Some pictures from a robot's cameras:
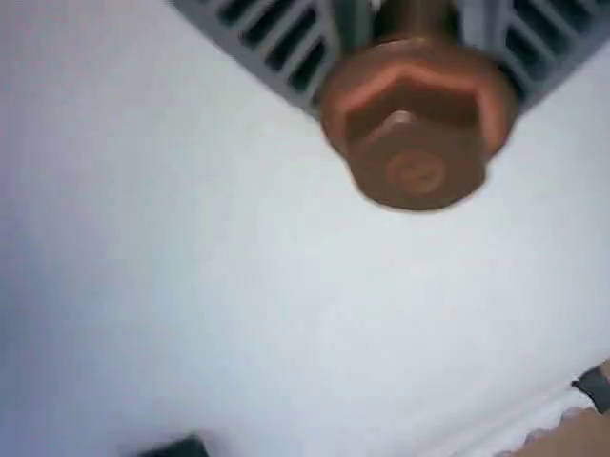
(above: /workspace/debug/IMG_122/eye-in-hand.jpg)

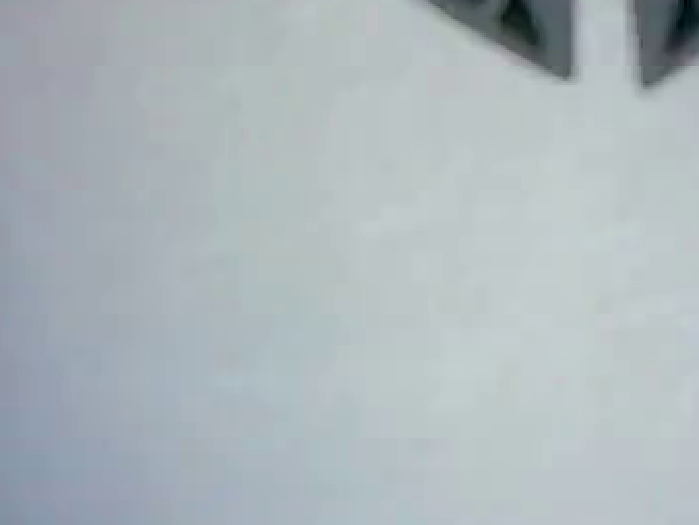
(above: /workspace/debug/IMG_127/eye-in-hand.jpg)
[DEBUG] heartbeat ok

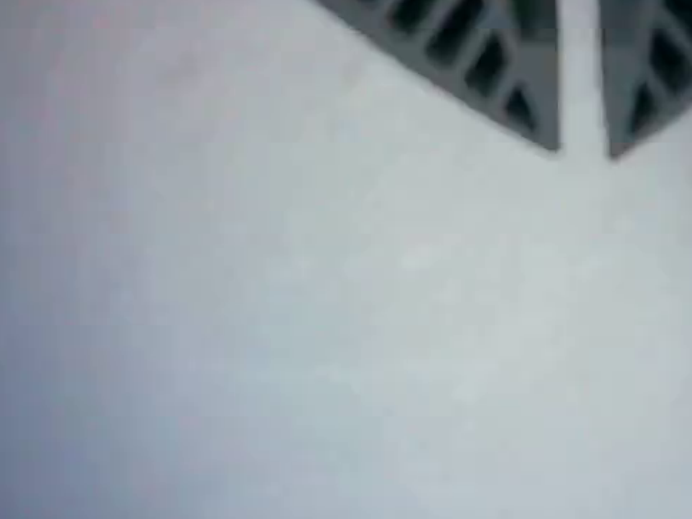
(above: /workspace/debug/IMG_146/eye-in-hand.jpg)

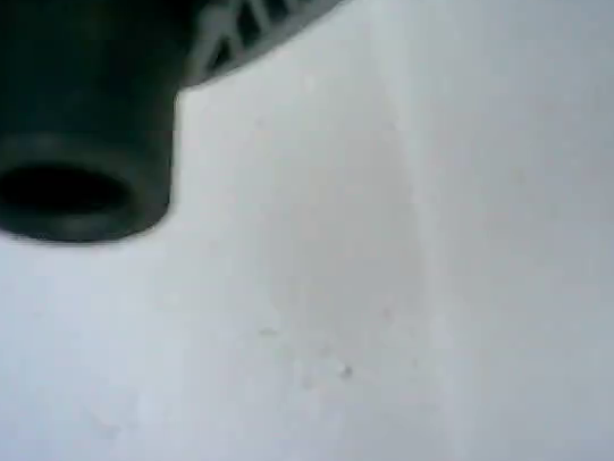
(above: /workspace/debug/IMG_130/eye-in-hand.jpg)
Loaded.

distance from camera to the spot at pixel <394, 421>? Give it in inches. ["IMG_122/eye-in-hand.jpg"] I'd say 11.1 inches.
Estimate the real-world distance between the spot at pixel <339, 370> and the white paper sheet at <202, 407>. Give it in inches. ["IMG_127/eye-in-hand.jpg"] The distance is about 1.2 inches.
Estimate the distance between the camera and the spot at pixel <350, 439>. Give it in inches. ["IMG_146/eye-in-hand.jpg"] Close to 6.9 inches.
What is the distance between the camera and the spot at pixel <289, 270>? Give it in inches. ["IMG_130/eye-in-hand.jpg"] Looks like 10.4 inches.
